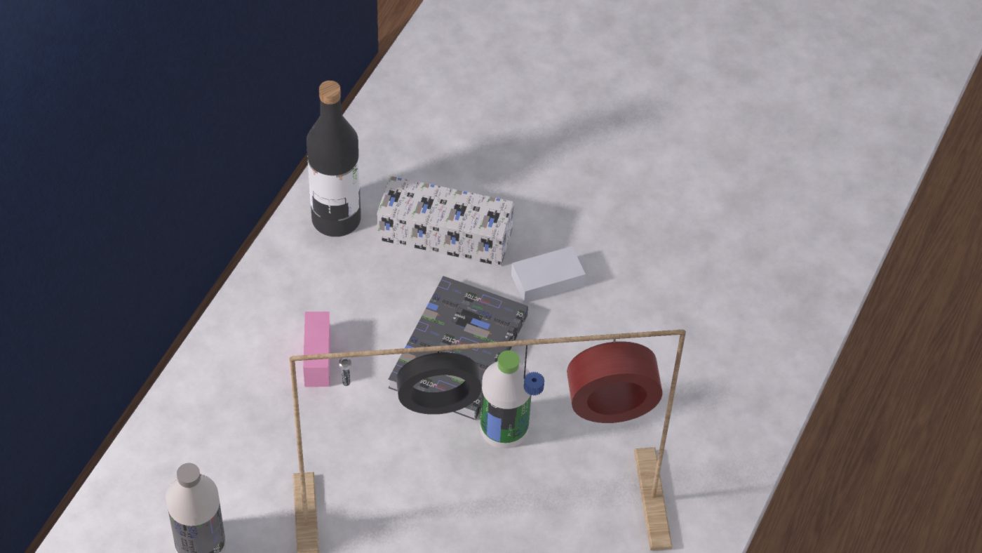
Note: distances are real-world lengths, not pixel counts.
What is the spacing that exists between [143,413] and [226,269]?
113.5 cm

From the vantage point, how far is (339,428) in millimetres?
3007

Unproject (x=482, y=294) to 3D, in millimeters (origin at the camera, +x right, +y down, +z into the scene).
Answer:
(-13, 27, 3122)

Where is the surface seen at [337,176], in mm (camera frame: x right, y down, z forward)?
(-226, -147, 3088)

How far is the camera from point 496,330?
308.5cm

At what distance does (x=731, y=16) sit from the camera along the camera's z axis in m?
3.499

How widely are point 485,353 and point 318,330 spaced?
0.245 meters

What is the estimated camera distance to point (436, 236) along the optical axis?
316.0 cm

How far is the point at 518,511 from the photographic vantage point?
2.936 meters

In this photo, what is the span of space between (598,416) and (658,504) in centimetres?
32.2

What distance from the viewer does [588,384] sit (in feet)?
8.524

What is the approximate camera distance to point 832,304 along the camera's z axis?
3.159 metres

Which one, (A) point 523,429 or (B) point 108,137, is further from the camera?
(B) point 108,137

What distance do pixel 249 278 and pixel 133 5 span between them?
1.654 feet

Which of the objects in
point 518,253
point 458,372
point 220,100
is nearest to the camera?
point 458,372

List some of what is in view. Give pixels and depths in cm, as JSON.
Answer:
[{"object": "bottle", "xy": [195, 512], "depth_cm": 275.7}, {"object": "block", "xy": [548, 274], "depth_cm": 313.9}]

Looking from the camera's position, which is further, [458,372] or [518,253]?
[518,253]

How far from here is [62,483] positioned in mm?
3789
